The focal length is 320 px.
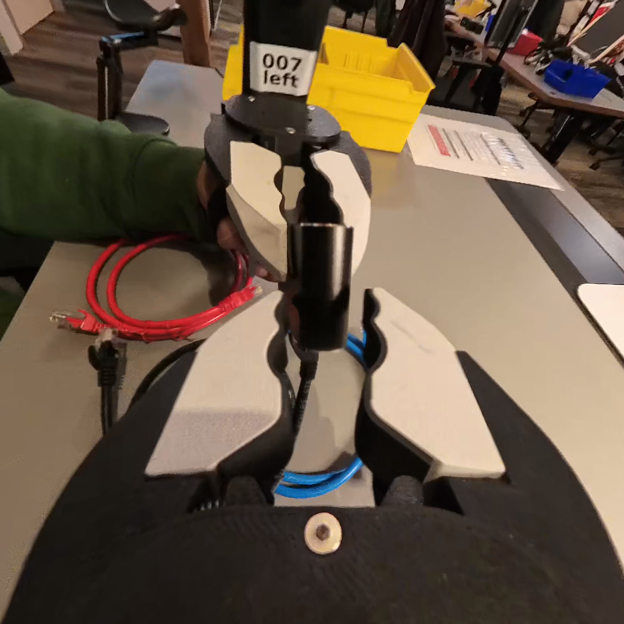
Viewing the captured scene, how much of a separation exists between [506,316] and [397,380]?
32.1cm

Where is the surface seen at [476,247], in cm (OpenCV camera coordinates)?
(22.0, -8.5, 40.6)

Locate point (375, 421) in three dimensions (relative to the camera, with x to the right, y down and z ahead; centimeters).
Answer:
(1.5, 2.5, 7.1)

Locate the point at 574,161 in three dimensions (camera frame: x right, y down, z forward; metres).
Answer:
(2.599, -1.472, 2.958)

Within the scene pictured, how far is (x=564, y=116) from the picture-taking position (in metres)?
3.13

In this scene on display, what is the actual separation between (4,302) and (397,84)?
53.1 centimetres

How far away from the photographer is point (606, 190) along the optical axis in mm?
2664

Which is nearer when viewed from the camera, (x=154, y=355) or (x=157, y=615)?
(x=157, y=615)

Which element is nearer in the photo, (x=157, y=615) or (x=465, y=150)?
(x=157, y=615)

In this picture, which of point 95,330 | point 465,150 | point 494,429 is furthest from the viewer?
point 465,150

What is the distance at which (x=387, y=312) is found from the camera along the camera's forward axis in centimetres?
10.9

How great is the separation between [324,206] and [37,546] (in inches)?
6.46

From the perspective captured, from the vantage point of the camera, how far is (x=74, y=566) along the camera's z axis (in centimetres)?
5.1

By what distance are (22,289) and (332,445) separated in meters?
0.48

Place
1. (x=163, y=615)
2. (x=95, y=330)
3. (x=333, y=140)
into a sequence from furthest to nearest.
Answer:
1. (x=95, y=330)
2. (x=333, y=140)
3. (x=163, y=615)

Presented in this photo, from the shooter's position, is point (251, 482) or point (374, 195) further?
point (374, 195)

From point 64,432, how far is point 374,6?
206.89 inches

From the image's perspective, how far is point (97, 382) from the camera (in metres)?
0.24

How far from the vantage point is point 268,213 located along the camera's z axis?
14.6cm

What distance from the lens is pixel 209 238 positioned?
30.4cm

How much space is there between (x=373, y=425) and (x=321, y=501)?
0.565 ft

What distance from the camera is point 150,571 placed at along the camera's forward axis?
4.7 centimetres

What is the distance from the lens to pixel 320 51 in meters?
0.57
